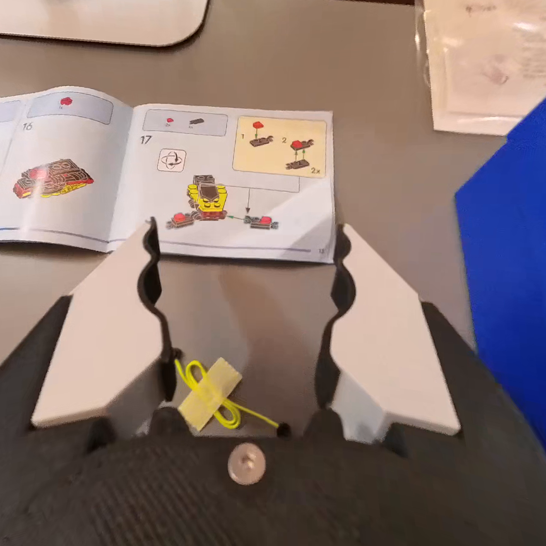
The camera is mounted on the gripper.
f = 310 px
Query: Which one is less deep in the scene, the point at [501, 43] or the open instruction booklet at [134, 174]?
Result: the open instruction booklet at [134, 174]
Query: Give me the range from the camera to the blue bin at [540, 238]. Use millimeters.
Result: 125 mm
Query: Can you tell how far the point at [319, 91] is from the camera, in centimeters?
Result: 21 cm
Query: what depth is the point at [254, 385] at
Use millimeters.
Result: 167 mm
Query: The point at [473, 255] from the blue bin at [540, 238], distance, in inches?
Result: 2 in
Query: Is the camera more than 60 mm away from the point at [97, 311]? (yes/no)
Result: yes
